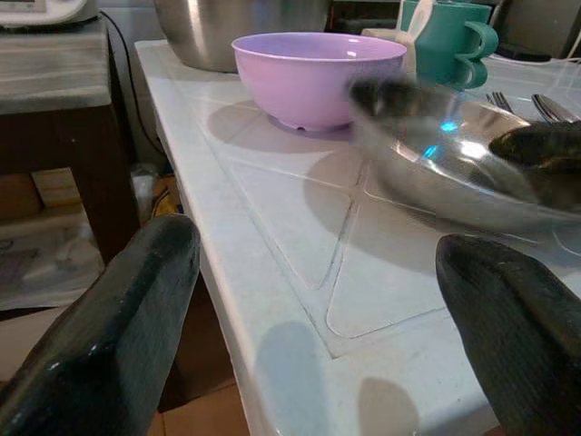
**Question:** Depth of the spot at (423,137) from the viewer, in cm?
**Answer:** About 27.4 cm

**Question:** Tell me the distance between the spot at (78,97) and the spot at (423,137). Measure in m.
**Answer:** About 0.350 m

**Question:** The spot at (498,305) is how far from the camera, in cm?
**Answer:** About 7.2 cm

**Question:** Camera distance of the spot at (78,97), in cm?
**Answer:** About 38.7 cm

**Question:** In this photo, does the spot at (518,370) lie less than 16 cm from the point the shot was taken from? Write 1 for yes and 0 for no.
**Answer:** 1

